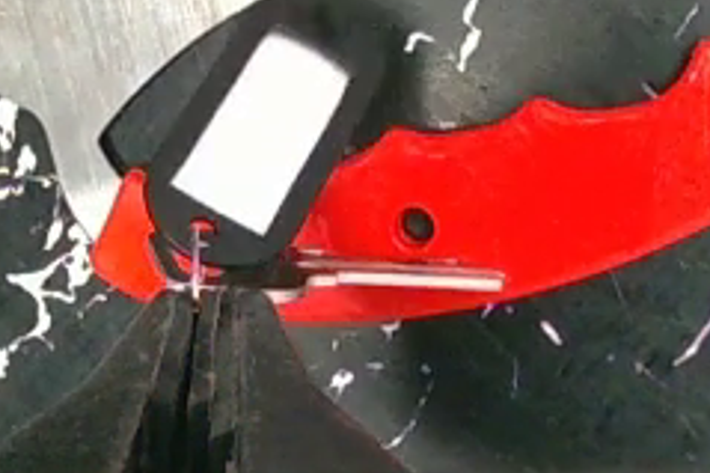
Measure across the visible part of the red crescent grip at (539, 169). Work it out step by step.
True span ≈ 2.7 cm
Edges: (522, 107), (571, 281)
Span in pixels = √((571 − 522)² + (281 − 107)²) = 181 px
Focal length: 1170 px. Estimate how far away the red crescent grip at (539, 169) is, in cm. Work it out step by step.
Distance = focal length × true span / span in pixels = 1170 × 2.7 / 181 = 17.5 cm
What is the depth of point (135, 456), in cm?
8.9
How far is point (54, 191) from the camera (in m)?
0.21
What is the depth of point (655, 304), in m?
0.17
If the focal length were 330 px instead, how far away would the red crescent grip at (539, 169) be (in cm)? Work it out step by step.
Distance = focal length × true span / span in pixels = 330 × 2.7 / 181 = 4.9 cm
